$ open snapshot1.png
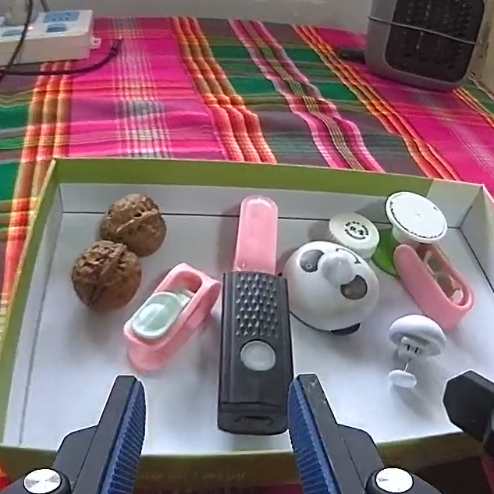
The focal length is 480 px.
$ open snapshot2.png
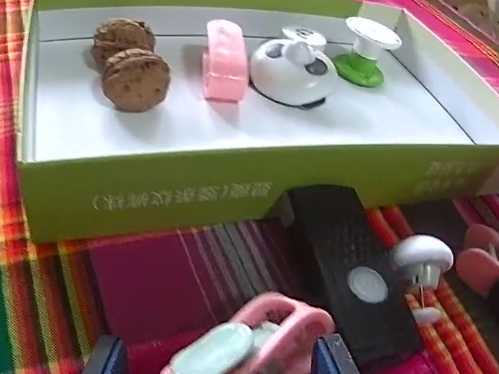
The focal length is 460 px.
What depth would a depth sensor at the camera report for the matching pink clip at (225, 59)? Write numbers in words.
twenty centimetres
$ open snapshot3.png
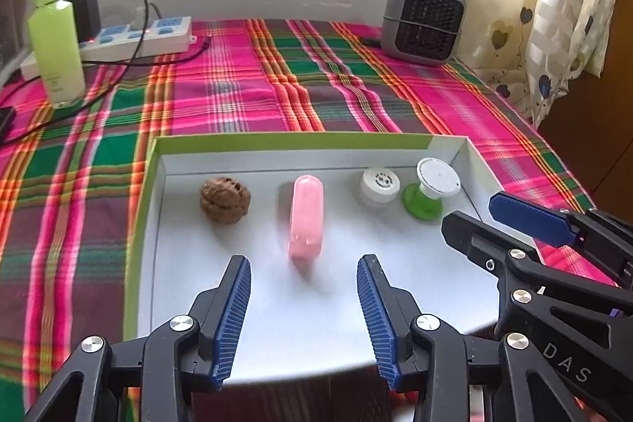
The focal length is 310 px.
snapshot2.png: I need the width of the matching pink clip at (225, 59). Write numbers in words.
two centimetres
